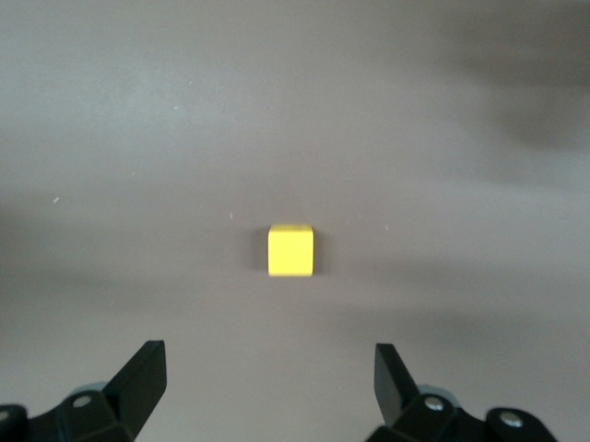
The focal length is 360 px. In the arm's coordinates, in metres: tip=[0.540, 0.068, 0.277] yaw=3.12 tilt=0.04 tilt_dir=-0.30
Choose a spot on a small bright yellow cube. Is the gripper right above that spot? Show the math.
Small bright yellow cube: pixel (289, 241)
Where the gripper would land: (292, 253)
Gap right in the image ≈ -0.003 m
Gap up in the image ≈ 0.013 m
Image right, in the arm's axes = (cos(yaw), sin(yaw)) = (cos(3.12), sin(3.12)) = (-1.000, 0.022)
Image up, in the arm's axes = (-sin(yaw), cos(yaw)) = (-0.022, -1.000)
Move = gap right · image right + gap up · image up = -0.003 · (-1.000, 0.022) + 0.013 · (-0.022, -1.000) = (0.003, -0.013) m
Goal = tip + move = (0.540, 0.068) + (0.003, -0.013) = (0.543, 0.055) m
Length of the move = √(0.003² + (-0.013)²) = 0.013 m
Lined up (within 0.02 m)? 0.013 < 0.02, so yes
